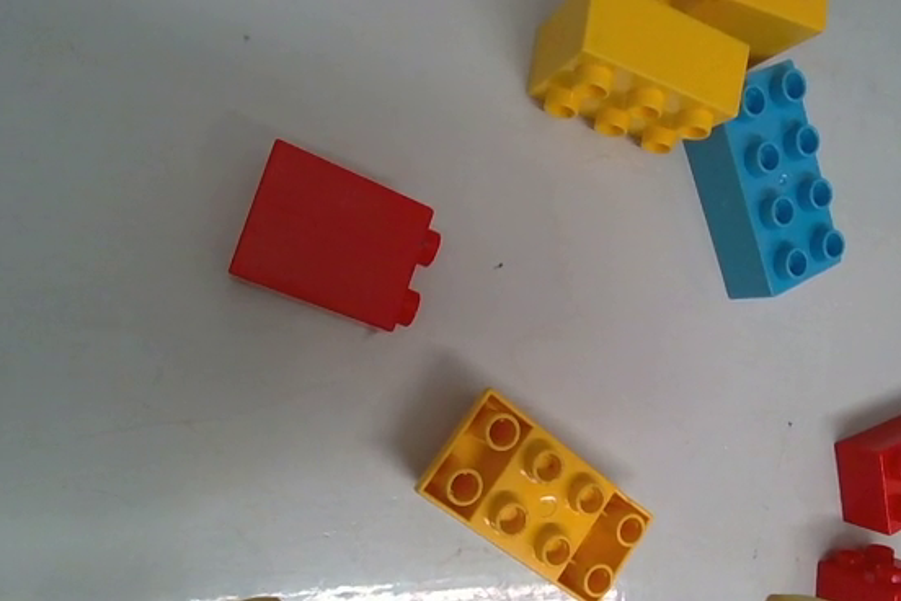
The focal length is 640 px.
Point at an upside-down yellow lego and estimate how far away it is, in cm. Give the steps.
Location: (532, 520)
Endpoints: (503, 550), (573, 453)
Size in the image = sqrt((573 - 503)^2 + (550 - 453)^2) = 120 px
True size: about 3.1 cm
Distance = focal length * true size / size in the image = 640 * 3.1 / 120 = 16.5 cm
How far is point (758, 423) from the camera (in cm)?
22.0
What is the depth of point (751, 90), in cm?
18.0
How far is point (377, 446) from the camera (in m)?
0.169
